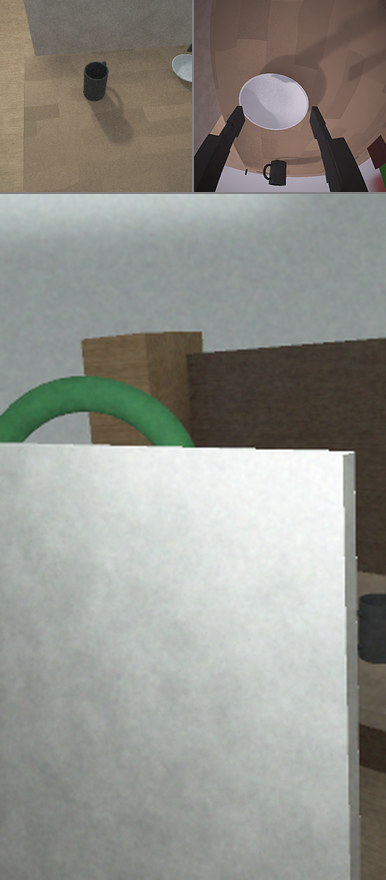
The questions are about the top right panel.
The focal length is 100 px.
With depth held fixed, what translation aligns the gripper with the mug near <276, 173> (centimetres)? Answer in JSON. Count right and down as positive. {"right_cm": -1, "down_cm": 30}
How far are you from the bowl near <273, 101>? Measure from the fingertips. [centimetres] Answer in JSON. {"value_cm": 5}
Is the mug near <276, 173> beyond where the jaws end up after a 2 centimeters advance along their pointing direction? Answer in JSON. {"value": true}
